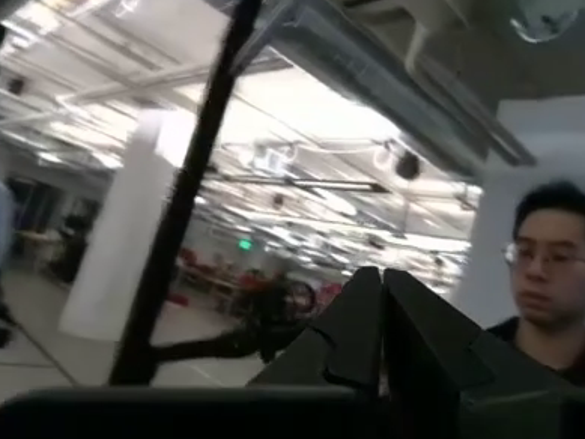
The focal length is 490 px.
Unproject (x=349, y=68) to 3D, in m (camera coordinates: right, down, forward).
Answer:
(0.402, -1.053, 3.348)

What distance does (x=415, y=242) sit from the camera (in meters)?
4.44

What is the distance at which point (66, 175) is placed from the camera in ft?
16.05

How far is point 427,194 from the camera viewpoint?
4.49 metres

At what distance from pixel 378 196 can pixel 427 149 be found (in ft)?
4.09

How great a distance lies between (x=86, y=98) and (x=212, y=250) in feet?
6.29

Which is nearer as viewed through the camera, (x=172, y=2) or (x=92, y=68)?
(x=172, y=2)

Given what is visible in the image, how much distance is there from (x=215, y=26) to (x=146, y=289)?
10.751 ft

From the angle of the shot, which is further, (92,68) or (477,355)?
(92,68)

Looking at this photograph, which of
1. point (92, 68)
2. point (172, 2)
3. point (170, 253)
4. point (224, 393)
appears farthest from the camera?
point (92, 68)

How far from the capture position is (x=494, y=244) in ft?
10.66

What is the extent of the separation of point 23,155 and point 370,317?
5.45 metres

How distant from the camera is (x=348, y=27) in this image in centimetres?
322.6

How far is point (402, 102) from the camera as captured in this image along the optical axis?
11.248 ft

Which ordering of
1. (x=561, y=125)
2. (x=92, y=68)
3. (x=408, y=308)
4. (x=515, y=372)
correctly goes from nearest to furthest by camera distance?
1. (x=515, y=372)
2. (x=408, y=308)
3. (x=561, y=125)
4. (x=92, y=68)

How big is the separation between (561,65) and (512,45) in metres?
0.35

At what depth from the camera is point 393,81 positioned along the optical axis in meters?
3.36

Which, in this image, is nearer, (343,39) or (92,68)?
(343,39)

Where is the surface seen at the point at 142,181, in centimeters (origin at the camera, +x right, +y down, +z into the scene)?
(-134.8, -35.0, 457.5)

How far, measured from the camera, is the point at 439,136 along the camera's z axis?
355.8 centimetres

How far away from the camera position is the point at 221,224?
4887mm

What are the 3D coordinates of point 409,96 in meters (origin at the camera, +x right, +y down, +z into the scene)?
(0.848, -0.884, 3.426)

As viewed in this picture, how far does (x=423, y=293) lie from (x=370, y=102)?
3513 mm
